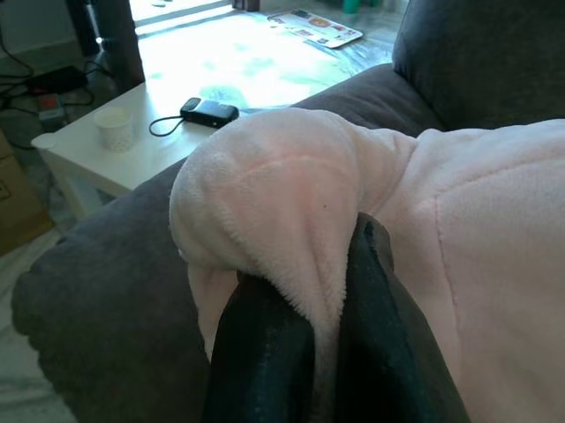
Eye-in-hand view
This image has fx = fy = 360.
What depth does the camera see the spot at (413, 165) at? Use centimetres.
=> Roughly 11.2 centimetres.
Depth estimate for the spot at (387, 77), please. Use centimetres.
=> 56.7 centimetres.
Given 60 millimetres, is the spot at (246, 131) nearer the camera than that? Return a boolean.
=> False
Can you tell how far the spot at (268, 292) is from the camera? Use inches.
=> The depth is 2.4 inches.
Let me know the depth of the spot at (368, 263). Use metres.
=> Depth: 0.065 metres.
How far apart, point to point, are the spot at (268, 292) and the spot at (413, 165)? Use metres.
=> 0.072 metres or so.
